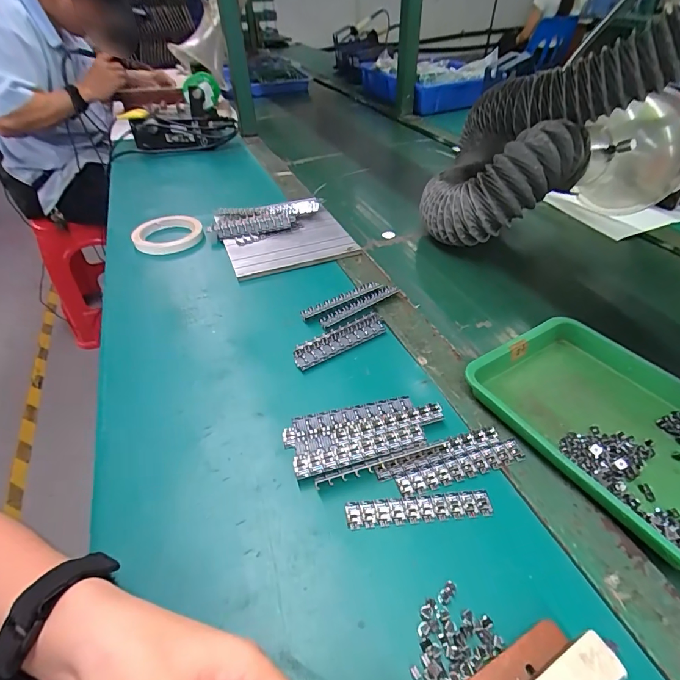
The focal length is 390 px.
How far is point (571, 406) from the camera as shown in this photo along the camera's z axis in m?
0.37

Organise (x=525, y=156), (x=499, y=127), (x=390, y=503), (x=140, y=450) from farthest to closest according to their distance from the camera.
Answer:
(x=499, y=127) → (x=525, y=156) → (x=140, y=450) → (x=390, y=503)

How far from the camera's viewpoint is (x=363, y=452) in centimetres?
32.0

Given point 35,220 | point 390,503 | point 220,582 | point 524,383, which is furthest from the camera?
point 35,220

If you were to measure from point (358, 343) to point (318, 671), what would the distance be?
0.28 m

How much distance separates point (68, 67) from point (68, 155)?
228 millimetres

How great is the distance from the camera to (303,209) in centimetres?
63.9

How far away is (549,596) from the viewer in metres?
0.25

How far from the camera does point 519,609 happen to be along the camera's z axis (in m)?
0.25

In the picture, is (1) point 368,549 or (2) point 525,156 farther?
(2) point 525,156

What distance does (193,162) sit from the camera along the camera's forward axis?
2.850 ft

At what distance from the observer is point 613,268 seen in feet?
1.85

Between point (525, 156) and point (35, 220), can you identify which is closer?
point (525, 156)

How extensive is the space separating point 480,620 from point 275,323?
0.33m

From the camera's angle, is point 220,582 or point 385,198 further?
point 385,198

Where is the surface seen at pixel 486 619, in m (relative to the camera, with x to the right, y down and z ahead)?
(0.089, 0.170, 0.240)

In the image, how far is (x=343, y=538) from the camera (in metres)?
0.28

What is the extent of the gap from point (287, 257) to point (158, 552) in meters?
0.39

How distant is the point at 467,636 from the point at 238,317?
14.30 inches

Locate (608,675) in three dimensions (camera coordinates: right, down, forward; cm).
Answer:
(13.2, 16.5, 19.3)

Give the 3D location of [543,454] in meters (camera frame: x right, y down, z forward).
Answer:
(0.160, 0.090, 0.308)

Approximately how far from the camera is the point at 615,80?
19.22 inches

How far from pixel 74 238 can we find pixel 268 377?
129.5 cm
